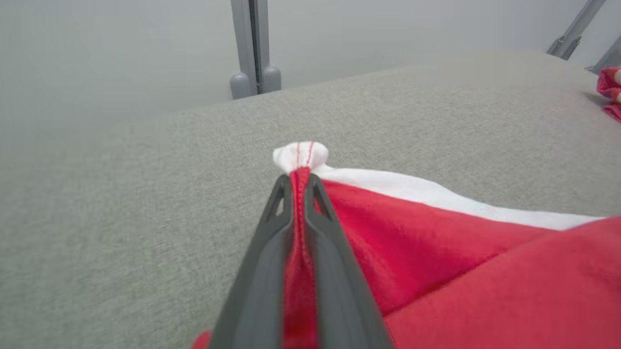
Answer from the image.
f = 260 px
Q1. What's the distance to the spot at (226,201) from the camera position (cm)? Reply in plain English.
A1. The distance between the lens and the spot at (226,201) is 16.7 centimeters.

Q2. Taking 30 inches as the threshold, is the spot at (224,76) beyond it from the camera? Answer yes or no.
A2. No.

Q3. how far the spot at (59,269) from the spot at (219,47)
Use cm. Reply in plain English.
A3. Straight-line distance, the spot at (59,269) to the spot at (219,47): 42.5 centimeters.

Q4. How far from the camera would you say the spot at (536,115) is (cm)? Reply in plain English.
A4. Measured from the camera, the spot at (536,115) is 24.9 centimeters away.

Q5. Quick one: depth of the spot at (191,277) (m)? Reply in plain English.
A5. The depth of the spot at (191,277) is 0.134 meters.

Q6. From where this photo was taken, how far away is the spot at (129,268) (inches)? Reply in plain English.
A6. The distance from the camera to the spot at (129,268) is 5.4 inches.

